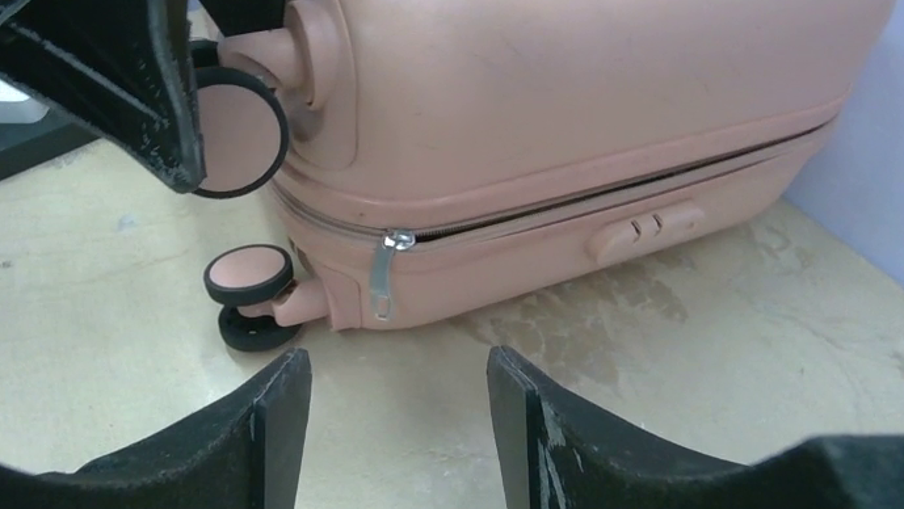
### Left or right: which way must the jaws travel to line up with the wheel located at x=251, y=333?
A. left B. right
A.

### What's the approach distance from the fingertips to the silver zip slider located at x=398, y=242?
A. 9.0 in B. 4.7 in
B.

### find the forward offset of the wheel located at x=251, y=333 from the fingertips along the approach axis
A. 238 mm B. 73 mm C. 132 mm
C.

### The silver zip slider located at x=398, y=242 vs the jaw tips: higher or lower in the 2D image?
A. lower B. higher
B.

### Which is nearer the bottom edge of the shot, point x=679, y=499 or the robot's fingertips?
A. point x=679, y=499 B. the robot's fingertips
A.

